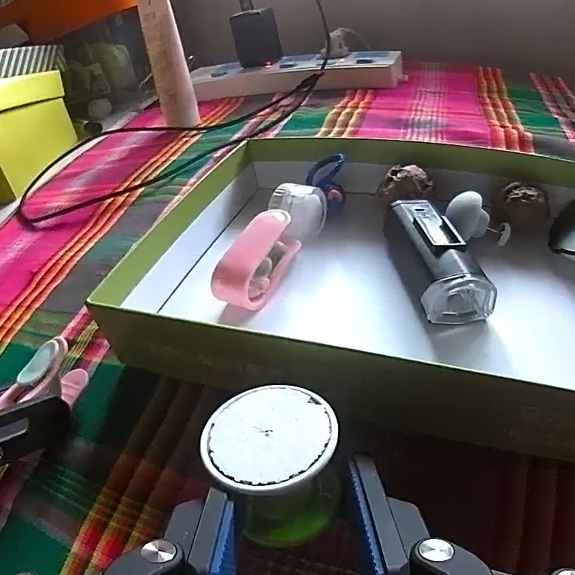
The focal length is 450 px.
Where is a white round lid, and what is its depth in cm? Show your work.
Pixel: (269, 442)
Opposite edges: (200, 441), (339, 441)
Span in pixels = 339 − 200 = 139 px
Real span ≈ 3.4 cm
Distance from the camera = focal length × real span / span in pixels = 450 × 3.4 / 139 = 11.0 cm
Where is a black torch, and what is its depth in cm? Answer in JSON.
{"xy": [436, 258], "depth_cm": 16.4}
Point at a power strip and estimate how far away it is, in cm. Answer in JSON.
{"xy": [294, 67], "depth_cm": 40.1}
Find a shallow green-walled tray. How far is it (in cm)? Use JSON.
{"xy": [441, 384], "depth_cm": 11.8}
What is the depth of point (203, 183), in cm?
21.4
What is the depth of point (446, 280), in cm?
15.5
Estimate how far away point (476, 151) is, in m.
0.20
